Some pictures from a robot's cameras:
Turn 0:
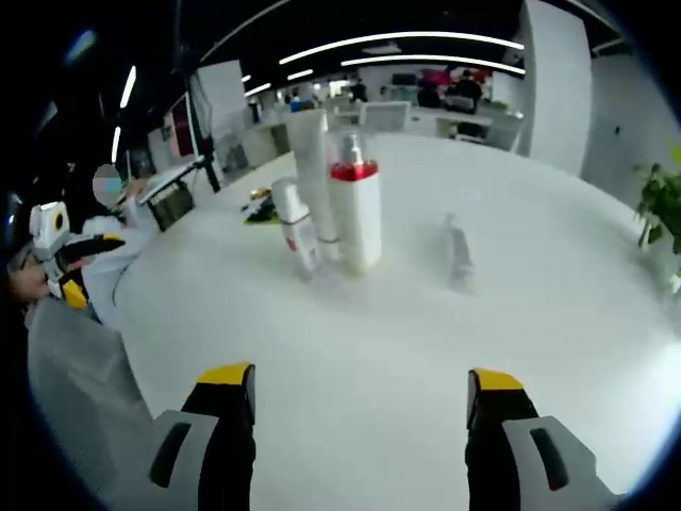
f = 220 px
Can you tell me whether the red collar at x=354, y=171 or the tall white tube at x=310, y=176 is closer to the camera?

The red collar

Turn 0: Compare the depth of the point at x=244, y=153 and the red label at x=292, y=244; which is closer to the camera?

The red label at x=292, y=244

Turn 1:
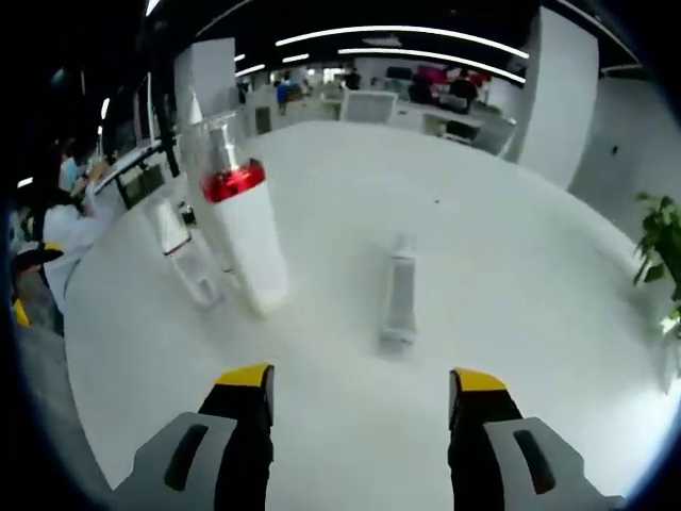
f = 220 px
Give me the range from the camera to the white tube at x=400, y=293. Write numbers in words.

Seven inches

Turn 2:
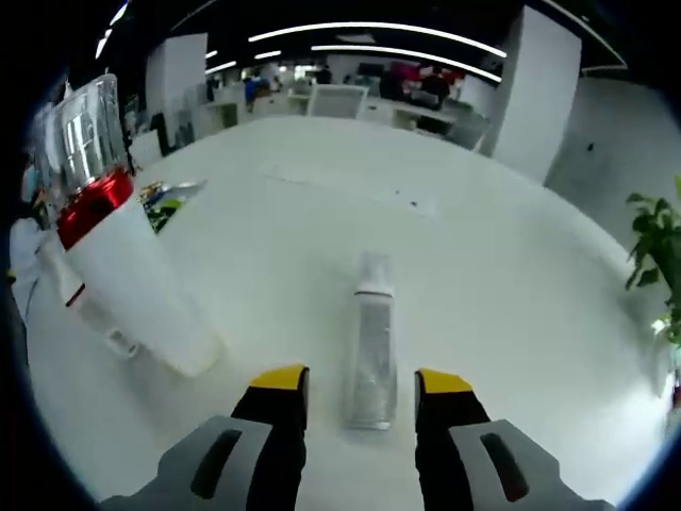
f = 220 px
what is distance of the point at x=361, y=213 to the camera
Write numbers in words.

Ten inches

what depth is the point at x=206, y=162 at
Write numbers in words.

Fourteen inches

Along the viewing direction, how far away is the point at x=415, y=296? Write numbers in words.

Seven inches

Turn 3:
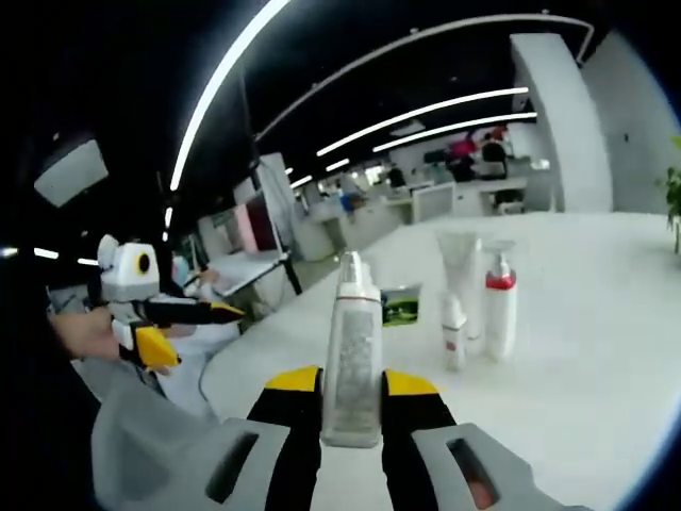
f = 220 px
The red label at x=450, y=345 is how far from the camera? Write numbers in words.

Ten inches

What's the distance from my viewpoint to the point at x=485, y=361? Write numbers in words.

Ten inches

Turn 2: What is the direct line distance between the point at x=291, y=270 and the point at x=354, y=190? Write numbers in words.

Six inches

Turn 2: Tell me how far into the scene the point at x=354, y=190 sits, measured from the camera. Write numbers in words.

Twelve inches

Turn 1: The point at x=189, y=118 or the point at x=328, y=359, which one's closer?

The point at x=189, y=118

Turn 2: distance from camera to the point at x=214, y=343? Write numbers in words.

Five inches

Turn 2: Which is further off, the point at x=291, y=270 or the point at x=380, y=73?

The point at x=380, y=73

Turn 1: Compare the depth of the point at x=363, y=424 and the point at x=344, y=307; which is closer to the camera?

The point at x=363, y=424

